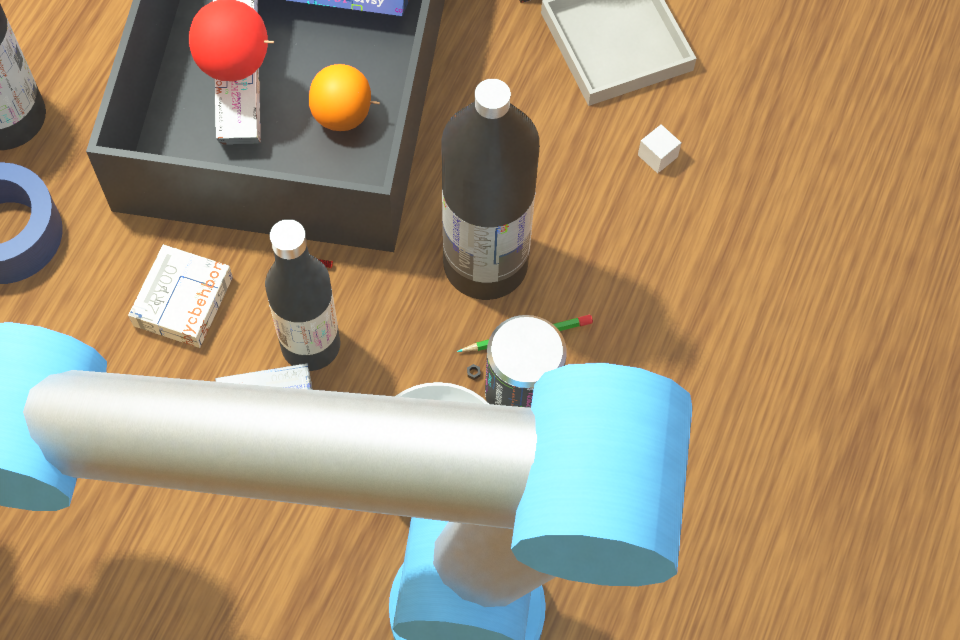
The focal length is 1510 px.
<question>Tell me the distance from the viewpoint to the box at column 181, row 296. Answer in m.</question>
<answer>1.50 m.</answer>
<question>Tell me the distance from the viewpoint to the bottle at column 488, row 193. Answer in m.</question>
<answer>1.34 m.</answer>
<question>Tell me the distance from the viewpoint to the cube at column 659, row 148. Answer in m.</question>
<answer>1.58 m.</answer>
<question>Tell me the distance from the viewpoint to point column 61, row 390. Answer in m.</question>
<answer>1.15 m.</answer>
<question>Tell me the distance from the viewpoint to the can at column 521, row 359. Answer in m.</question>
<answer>1.39 m.</answer>
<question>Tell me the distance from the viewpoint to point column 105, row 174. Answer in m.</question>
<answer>1.50 m.</answer>
